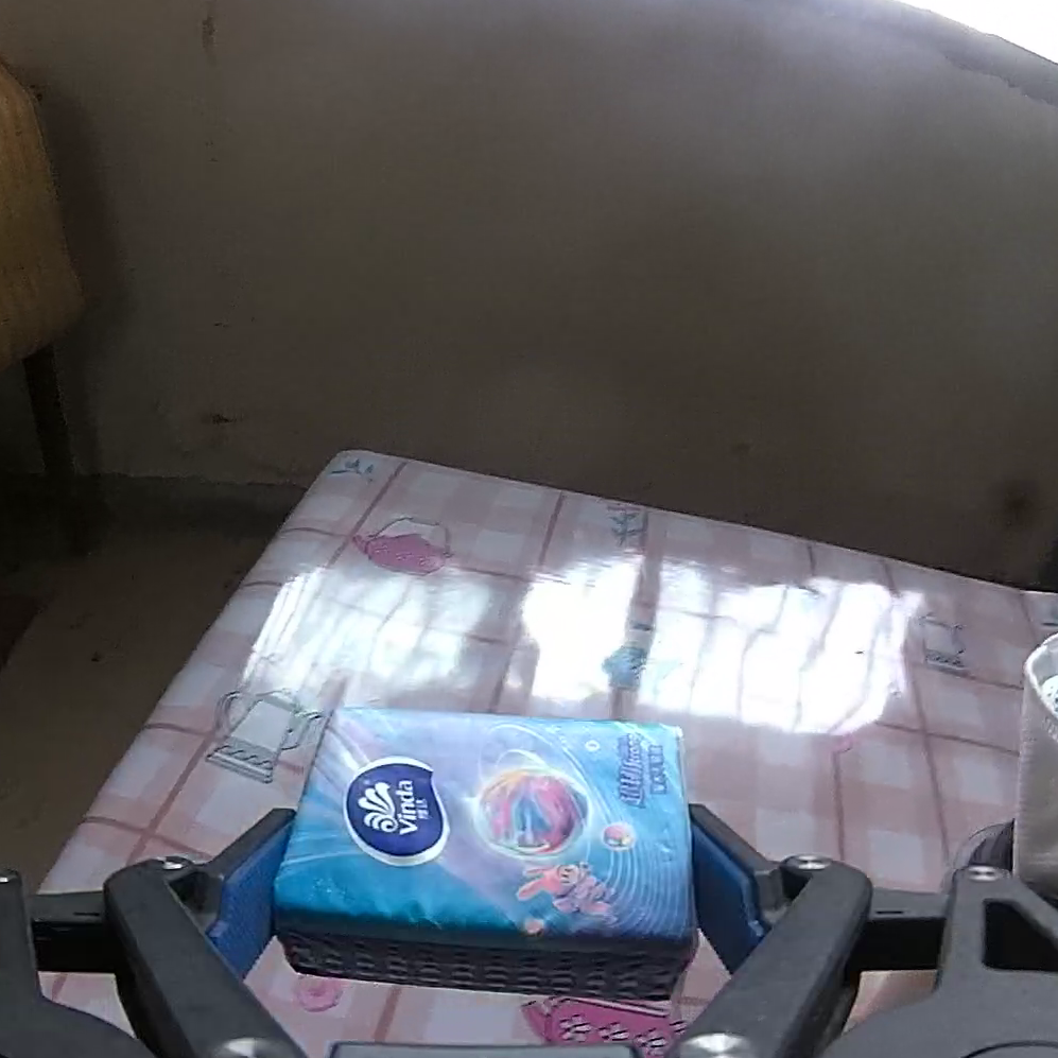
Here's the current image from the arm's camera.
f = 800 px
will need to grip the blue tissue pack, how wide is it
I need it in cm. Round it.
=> 6 centimetres
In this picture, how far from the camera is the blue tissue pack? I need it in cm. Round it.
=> 12 centimetres
